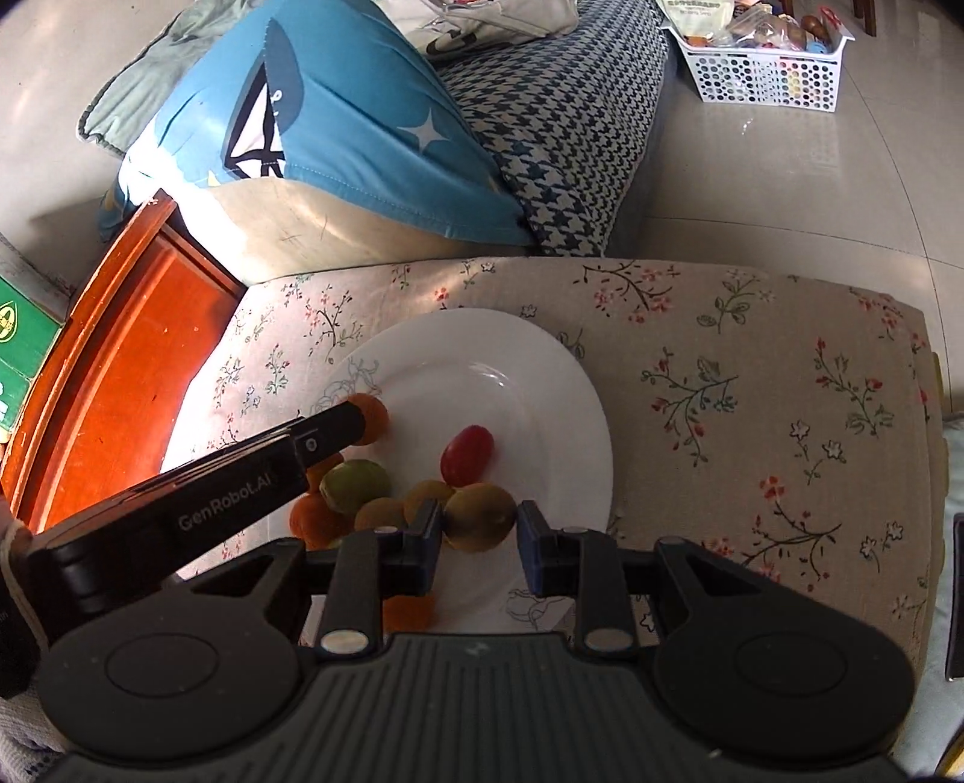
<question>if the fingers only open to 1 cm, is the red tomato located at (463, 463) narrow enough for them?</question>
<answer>No</answer>
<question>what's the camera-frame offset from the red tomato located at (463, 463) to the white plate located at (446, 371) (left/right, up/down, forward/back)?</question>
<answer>Left 1.1 cm, then up 4.5 cm, then forward 4.8 cm</answer>
